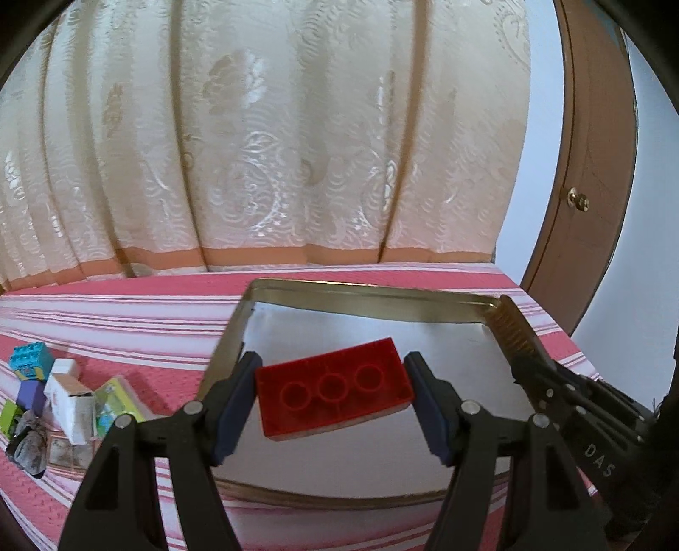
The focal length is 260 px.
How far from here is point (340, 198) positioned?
34.3 centimetres

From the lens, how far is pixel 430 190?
0.34 metres

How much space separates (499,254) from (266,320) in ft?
1.87

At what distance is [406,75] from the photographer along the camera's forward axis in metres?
0.24

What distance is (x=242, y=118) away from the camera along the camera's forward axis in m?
0.24

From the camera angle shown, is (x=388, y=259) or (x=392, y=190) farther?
(x=388, y=259)

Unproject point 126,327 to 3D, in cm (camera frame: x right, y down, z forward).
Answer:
(-25.0, 4.6, 24.1)

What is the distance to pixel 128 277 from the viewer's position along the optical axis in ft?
1.10

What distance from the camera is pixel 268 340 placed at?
246 mm

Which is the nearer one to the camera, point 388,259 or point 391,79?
point 391,79

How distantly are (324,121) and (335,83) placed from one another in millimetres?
55

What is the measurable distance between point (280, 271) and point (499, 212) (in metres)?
0.40

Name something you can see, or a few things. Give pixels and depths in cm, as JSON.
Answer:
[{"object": "striped red cloth", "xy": [127, 313], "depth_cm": 26.2}]

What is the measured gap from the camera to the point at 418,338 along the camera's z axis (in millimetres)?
266

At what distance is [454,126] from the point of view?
27.9 centimetres

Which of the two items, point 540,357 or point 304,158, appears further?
point 304,158

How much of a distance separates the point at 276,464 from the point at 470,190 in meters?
0.44

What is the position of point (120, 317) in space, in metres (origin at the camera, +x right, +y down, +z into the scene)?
(-0.273, 0.036, 0.252)
